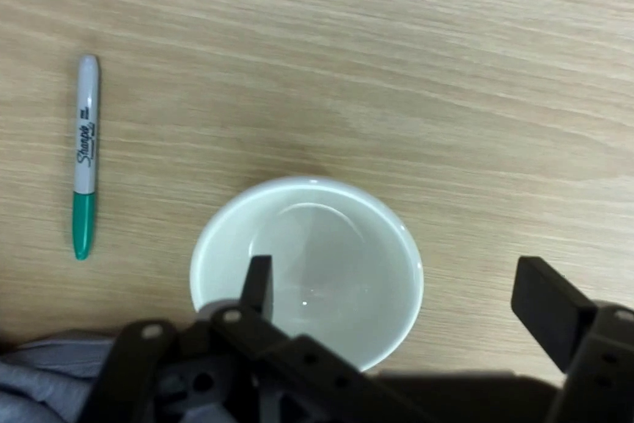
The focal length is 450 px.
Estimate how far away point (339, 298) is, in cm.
32.4
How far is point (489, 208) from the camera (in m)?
0.296
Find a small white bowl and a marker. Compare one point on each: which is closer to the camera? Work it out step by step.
Small white bowl: at (308, 220), depth ≈ 30.3 cm
Marker: at (88, 63), depth ≈ 26.6 cm
Compare the depths: 26.6 < 30.3
Answer: marker
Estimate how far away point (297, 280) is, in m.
0.319
